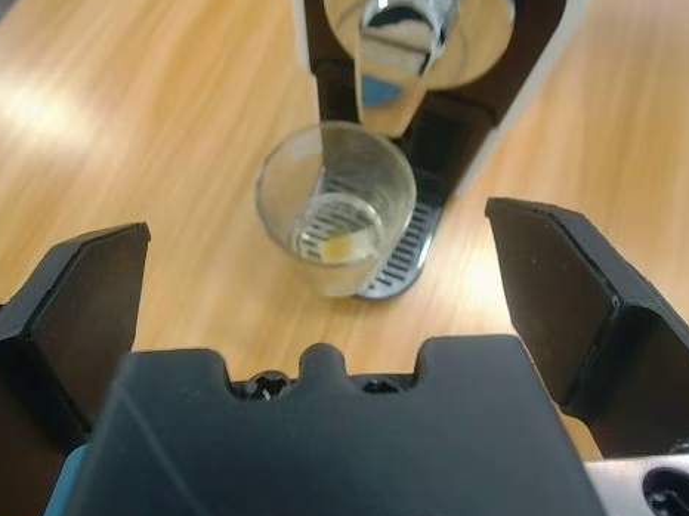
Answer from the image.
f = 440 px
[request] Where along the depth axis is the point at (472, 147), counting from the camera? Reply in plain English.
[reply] Along the camera's viewing axis, the point at (472, 147) is 21.9 cm out.
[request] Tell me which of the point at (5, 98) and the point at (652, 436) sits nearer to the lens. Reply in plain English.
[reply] Of the point at (5, 98) and the point at (652, 436), nearest the camera position is the point at (652, 436).
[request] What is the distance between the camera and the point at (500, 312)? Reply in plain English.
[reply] The camera is separated from the point at (500, 312) by 28.7 cm.
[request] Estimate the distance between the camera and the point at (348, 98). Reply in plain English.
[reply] The point at (348, 98) is at a depth of 21.7 cm.
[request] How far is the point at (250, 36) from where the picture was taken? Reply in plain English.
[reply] In this image, the depth of the point at (250, 36) is roughly 35.5 cm.
